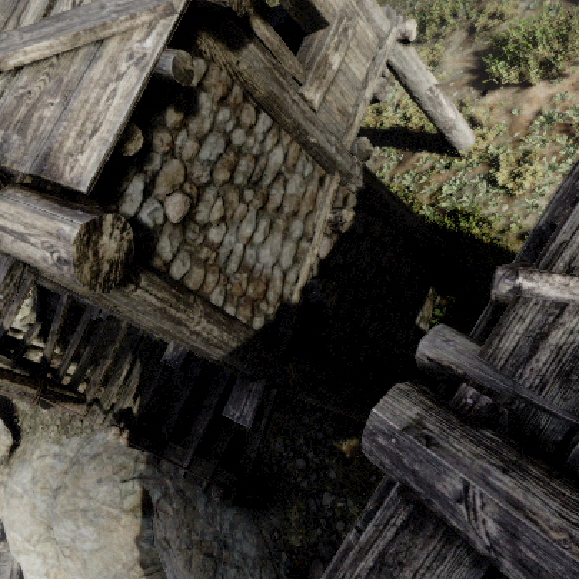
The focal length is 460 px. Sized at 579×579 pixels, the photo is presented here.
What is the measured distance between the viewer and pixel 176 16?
3.47 m

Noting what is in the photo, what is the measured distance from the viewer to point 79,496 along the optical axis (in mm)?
11866

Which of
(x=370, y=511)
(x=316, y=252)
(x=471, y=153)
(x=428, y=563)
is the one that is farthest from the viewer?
(x=471, y=153)

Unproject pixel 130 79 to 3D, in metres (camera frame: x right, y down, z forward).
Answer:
(-1.23, -1.63, 3.38)

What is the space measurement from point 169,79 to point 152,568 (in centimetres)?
1125

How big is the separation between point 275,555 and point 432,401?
7.38 meters

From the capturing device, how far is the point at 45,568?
44.7 feet

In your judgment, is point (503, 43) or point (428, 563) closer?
point (428, 563)

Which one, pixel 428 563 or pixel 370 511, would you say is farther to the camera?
pixel 370 511

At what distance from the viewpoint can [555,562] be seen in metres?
1.36

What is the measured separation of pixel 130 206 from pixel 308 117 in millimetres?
2353

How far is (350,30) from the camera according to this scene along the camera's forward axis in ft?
18.9

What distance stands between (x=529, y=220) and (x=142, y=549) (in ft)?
35.7

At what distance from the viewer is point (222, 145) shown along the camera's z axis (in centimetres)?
461

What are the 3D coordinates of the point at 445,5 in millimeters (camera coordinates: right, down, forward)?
(3336, -6192, 9909)

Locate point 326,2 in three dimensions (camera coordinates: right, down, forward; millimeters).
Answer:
(435, -3521, 5479)

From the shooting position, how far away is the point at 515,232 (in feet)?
24.2

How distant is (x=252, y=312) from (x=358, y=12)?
4234 millimetres

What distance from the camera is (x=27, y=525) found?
44.4 ft

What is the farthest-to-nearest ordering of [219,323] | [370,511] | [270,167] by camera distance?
1. [270,167]
2. [219,323]
3. [370,511]

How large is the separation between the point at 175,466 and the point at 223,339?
529cm

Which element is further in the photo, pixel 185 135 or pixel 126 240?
pixel 185 135

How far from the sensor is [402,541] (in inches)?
70.9
